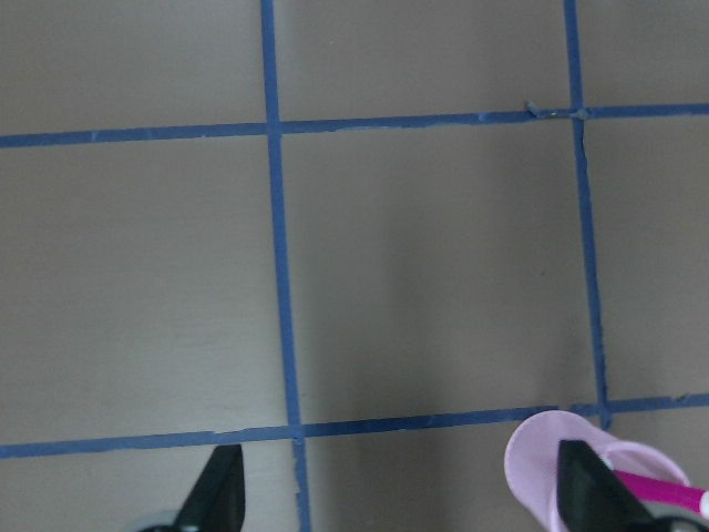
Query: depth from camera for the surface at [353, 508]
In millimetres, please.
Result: About 425 mm
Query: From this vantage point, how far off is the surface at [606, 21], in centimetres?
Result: About 41 cm
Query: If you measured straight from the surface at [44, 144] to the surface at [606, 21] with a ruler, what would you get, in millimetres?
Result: About 461 mm
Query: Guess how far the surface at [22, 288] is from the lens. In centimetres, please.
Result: About 42 cm
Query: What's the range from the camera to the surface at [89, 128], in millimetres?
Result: About 413 mm
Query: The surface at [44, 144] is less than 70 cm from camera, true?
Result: Yes
